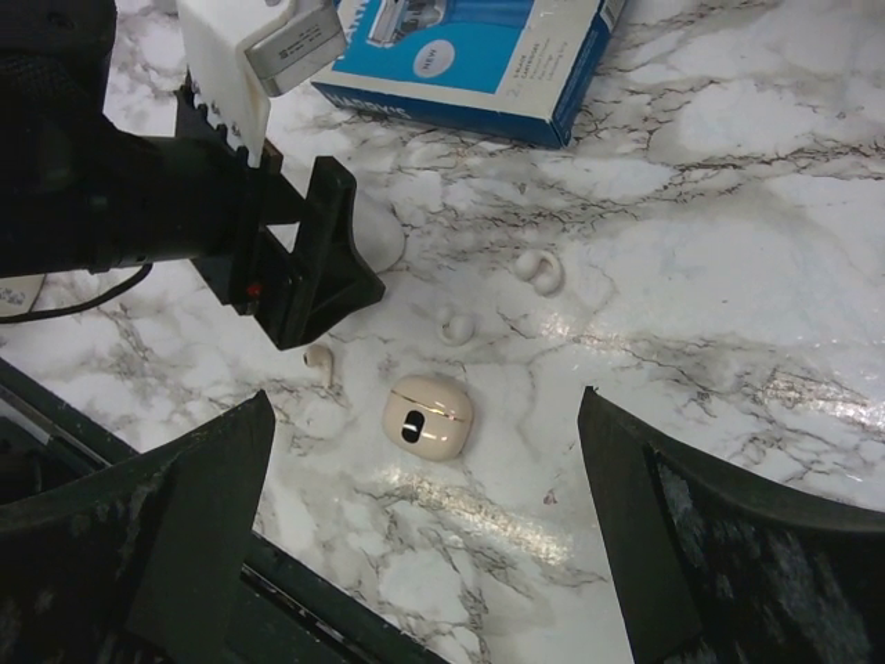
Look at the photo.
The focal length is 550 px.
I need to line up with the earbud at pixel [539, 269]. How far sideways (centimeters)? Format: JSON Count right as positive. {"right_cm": 6.2}
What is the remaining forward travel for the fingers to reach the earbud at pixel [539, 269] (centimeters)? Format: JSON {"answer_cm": 15.3}
